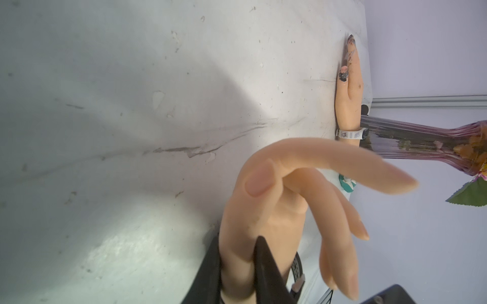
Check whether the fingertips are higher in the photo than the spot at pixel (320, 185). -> No.
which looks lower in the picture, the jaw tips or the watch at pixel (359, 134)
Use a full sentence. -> In the picture, the jaw tips appear lower than the watch at pixel (359, 134).
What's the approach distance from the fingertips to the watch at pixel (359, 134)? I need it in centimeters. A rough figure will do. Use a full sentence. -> Looking down the gripper's axis, the fingertips are behind the watch at pixel (359, 134) by 26 centimeters.
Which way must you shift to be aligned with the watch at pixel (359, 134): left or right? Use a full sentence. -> Relative to the gripper, the watch at pixel (359, 134) is on the right.
